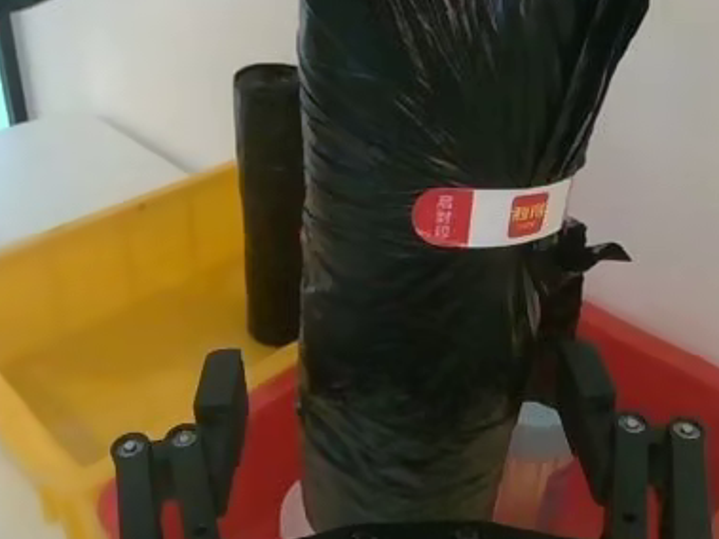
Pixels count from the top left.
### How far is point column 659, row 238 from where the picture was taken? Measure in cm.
35.4 cm

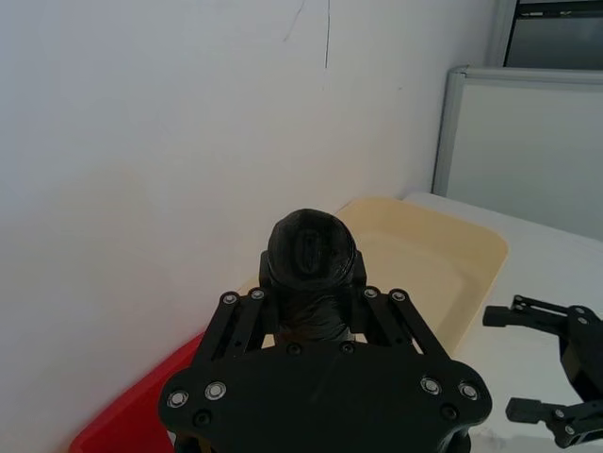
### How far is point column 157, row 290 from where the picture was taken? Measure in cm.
37.2 cm

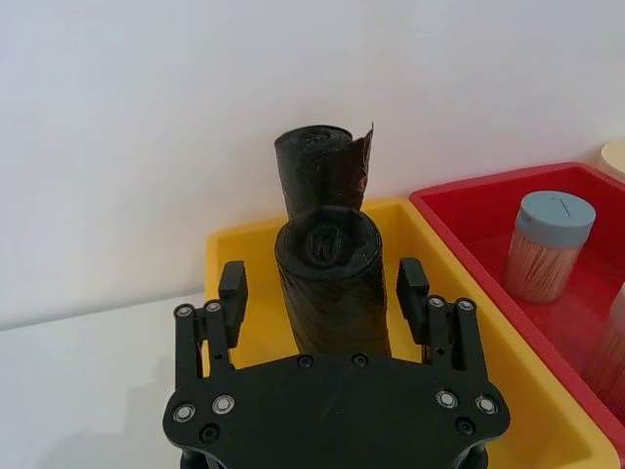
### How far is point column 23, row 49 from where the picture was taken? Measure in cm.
24.7 cm

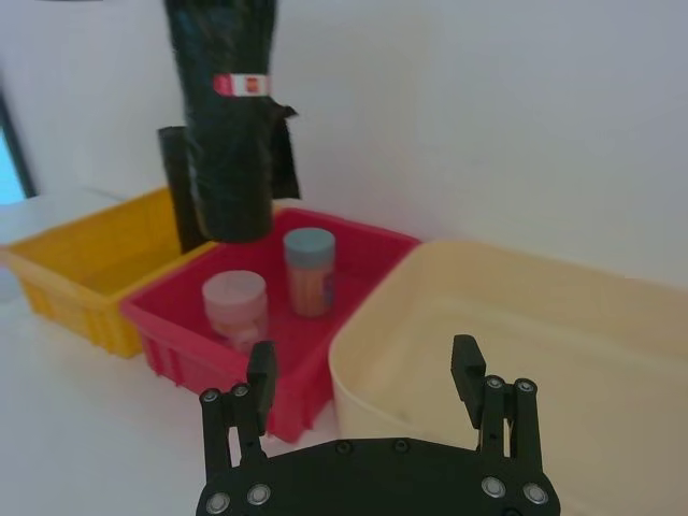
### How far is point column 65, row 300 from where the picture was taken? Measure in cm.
36.5 cm

